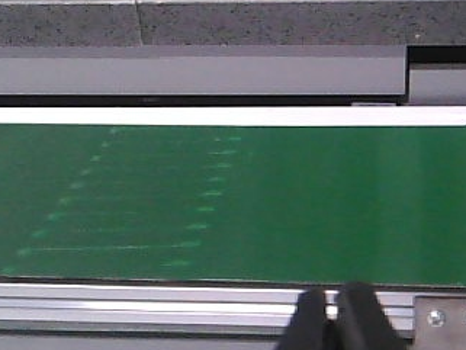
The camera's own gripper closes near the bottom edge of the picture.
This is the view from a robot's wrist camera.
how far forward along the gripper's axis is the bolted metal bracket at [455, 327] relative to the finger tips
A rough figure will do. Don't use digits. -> One hundred fifty-one millimetres.
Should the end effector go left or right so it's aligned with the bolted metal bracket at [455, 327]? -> Right.
